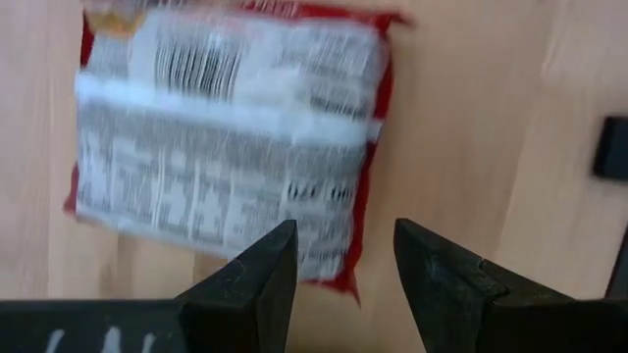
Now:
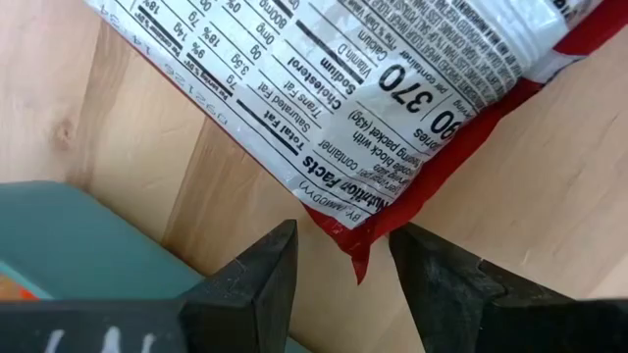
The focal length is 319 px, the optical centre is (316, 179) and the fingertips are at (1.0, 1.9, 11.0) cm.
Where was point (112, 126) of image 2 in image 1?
[137, 268]
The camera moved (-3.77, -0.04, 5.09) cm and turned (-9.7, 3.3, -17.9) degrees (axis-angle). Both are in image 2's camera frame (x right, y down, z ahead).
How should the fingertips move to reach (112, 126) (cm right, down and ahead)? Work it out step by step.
Same point in image 1: (137, 268)
Lens distortion: small, but the point shifts too little to triangulate reliably
Estimated depth: about 11.6 cm
Right of the camera = (x - centre x) * depth / focal length = (112 - 316) * 11.6 / 319 = -7.4 cm
Down from the camera = (y - centre y) * depth / focal length = (126 - 179) * 11.6 / 319 = -1.9 cm
From the fingertips = (right, down, depth) - fingertips = (-7.4, -1.9, 11.6) - (1.0, 1.9, 11.0) = (-8.4, -3.8, 0.6) cm
Between the fingers? no
